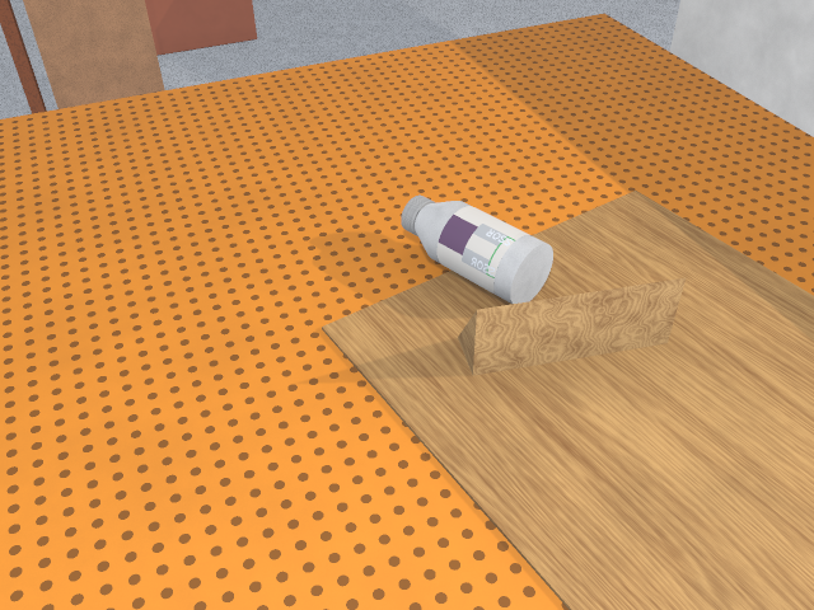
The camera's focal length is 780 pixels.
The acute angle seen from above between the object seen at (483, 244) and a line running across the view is 44°.
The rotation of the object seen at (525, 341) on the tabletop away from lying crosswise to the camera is 12°.
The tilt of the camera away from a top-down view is 49°.
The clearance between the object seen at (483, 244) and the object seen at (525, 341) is 1.7 centimetres.
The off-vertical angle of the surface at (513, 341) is 0°.
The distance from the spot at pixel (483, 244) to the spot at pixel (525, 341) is 8.4 centimetres.
